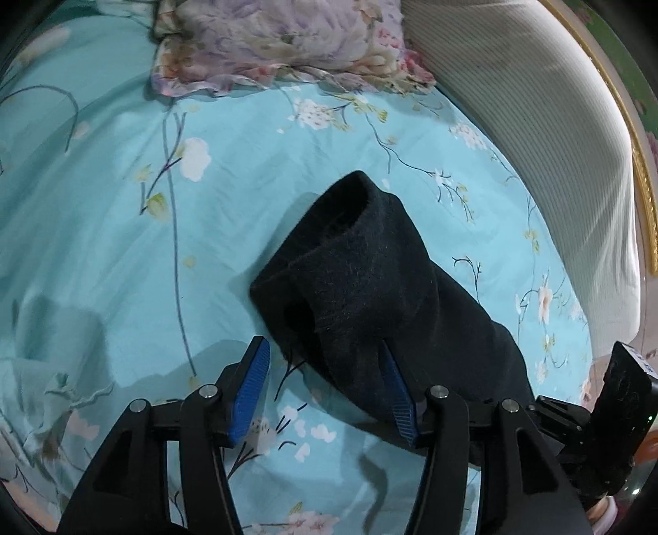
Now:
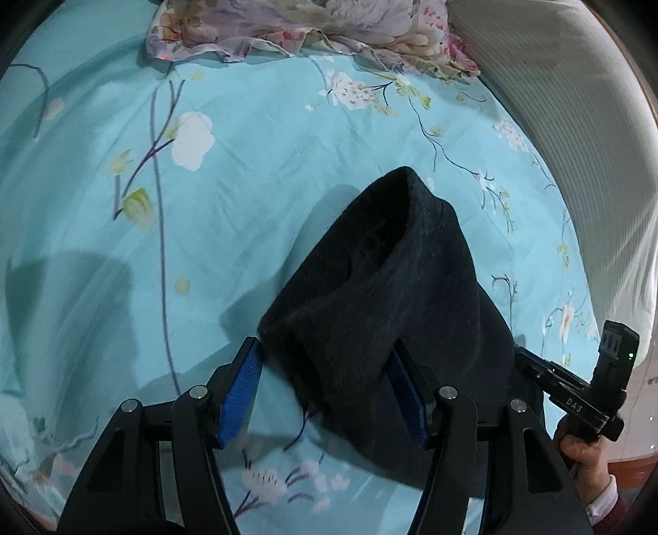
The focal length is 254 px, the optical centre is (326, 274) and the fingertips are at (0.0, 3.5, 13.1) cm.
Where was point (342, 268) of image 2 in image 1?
[311, 247]
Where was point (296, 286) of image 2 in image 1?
[277, 263]
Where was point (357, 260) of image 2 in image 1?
[324, 241]
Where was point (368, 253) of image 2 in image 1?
[332, 235]
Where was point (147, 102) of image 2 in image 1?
[158, 129]
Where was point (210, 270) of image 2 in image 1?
[212, 250]
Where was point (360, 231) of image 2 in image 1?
[324, 222]
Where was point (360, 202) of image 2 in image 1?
[323, 200]
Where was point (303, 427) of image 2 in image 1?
[288, 376]
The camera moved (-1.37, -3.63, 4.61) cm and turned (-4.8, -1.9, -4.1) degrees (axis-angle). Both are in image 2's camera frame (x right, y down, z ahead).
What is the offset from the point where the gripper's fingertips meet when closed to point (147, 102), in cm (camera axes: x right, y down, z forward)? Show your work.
In image 1: (158, 129)
Lens distortion: too large to triangulate
Estimated depth ≈ 11.4 cm
Right of the camera ≈ -12.7 cm
Down from the camera ≈ -12.2 cm
Offset = (right, down, depth) − fingertips = (-12.7, -12.2, 11.4) − (0.0, 3.5, 13.1) = (-12.7, -15.7, -1.7) cm
Between the fingers? no
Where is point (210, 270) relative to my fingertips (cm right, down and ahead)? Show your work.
In image 1: (212, 250)
Lens distortion: too large to triangulate
Estimated depth ≈ 13.1 cm
Right of the camera ≈ -6.4 cm
Down from the camera ≈ -0.2 cm
Offset = (right, down, depth) − fingertips = (-6.4, -0.2, 13.1) − (0.0, 3.5, 13.1) = (-6.4, -3.7, 0.0) cm
Between the fingers? no
